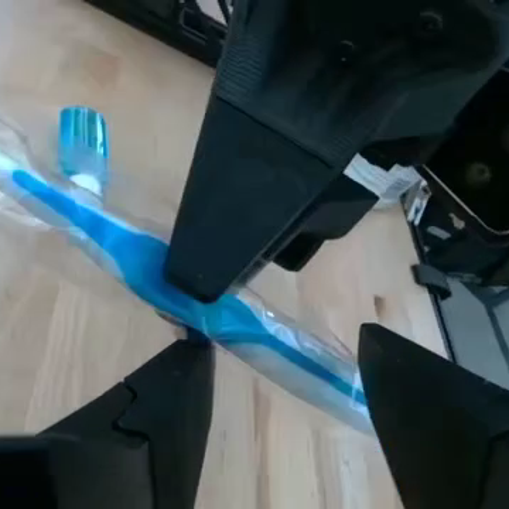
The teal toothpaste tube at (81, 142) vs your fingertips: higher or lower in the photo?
The teal toothpaste tube at (81, 142) is higher in the photo.
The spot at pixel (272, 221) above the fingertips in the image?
Yes.
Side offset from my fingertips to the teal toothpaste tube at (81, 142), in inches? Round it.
5 inches left, approximately.
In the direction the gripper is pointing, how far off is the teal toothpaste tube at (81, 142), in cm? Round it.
Estimated 24 centimetres.
